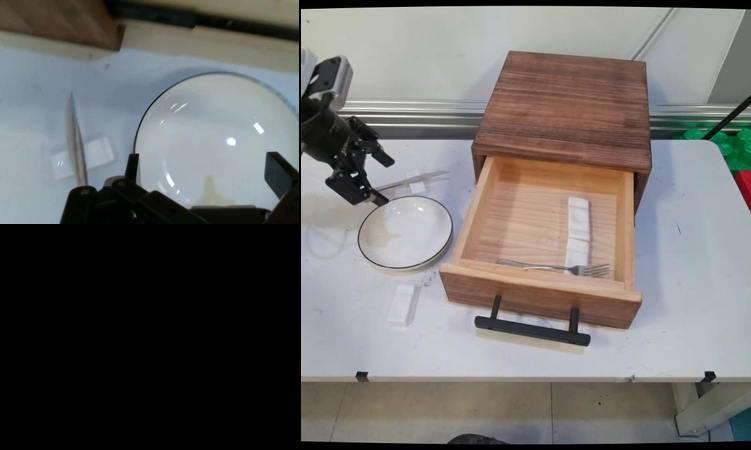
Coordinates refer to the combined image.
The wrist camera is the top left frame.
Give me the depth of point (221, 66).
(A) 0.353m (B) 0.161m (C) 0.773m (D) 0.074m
(A)
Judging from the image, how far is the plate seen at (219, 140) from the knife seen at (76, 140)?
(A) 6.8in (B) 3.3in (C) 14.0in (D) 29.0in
(A)
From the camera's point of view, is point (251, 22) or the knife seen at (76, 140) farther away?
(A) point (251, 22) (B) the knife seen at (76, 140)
(B)
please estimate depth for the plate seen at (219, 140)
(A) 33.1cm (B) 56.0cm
(A)
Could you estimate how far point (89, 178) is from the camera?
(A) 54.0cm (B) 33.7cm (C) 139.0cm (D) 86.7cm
(B)
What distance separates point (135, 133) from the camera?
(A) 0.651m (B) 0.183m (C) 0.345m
(C)
